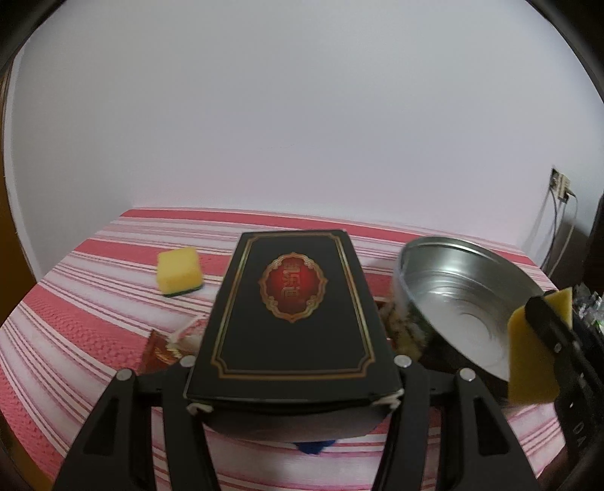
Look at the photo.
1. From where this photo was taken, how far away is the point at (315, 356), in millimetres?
Somewhere near 74 millimetres.
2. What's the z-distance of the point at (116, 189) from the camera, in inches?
20.2 inches or so.
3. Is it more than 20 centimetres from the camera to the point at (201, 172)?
yes
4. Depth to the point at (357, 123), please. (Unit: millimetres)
I'd say 386 millimetres.
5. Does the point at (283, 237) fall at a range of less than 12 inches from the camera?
yes
